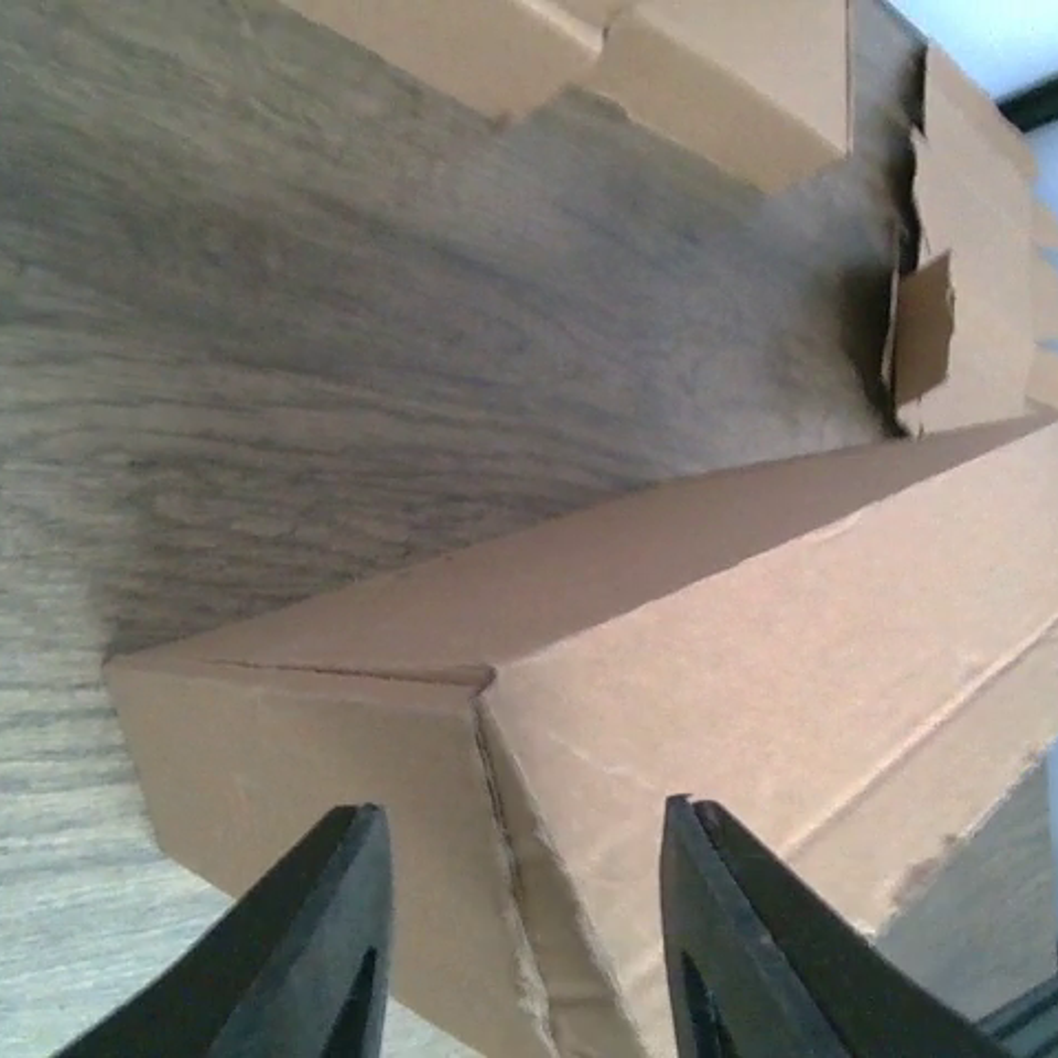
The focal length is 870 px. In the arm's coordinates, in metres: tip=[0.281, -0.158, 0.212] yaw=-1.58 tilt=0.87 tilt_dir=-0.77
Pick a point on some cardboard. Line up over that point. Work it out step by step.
Cardboard: at (741, 82)
Where the gripper would land: (92, 740)
Offset right in the image ≈ 0.247 m
Offset up in the image ≈ 0.290 m
Image right, in the arm's axes = (cos(yaw), sin(yaw)) = (cos(-1.58), sin(-1.58)) = (-0.009, -1.000)
Image up, in the arm's axes = (-sin(yaw), cos(yaw)) = (1.000, -0.009)
Move = offset right · image right + offset up · image up = 0.247 · (-0.009, -1.000) + 0.290 · (1.000, -0.009) = (0.288, -0.250) m
Target = tip + move = (0.281, -0.158) + (0.288, -0.250) = (0.569, -0.408) m
Distance to move = √(0.288² + (-0.250)²) = 0.381 m
Lined up before moving (within 0.02 m)? 0.381 ≥ 0.02, so no
